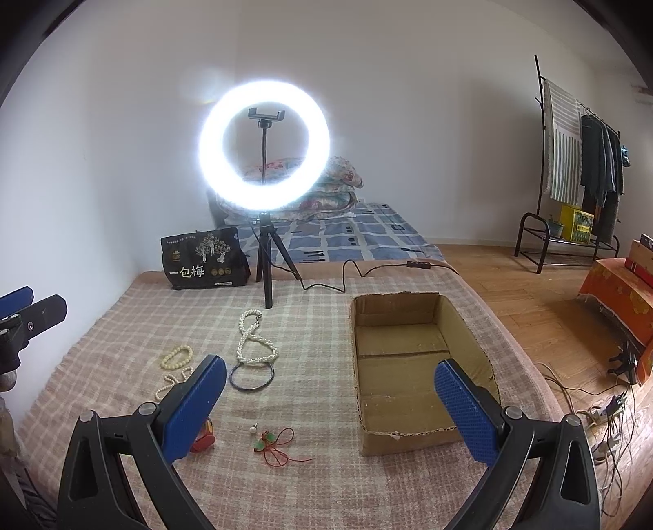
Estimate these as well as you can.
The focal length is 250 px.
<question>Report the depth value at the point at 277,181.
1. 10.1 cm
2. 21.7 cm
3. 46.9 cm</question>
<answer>3. 46.9 cm</answer>
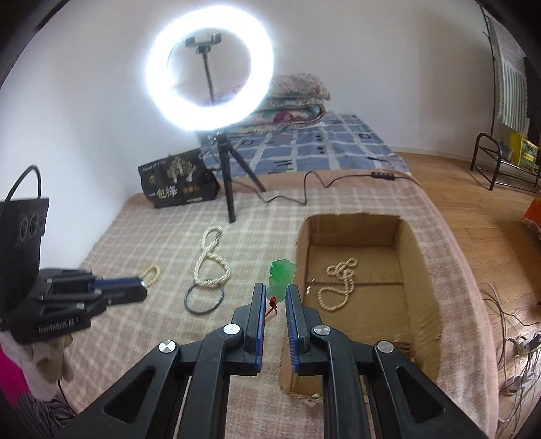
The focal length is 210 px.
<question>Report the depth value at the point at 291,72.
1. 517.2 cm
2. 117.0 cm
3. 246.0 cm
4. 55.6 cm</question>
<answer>2. 117.0 cm</answer>
